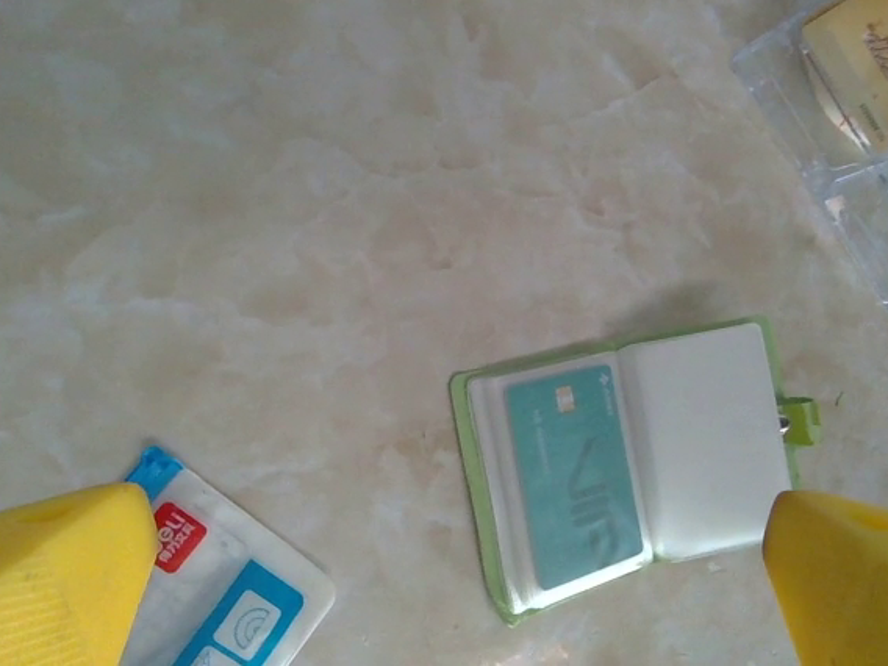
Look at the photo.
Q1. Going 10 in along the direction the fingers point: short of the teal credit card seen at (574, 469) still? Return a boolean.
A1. false

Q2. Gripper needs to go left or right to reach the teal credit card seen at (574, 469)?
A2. right

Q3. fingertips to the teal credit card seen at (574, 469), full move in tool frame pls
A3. 2.0 in right, 4.3 in down and 5.3 in forward

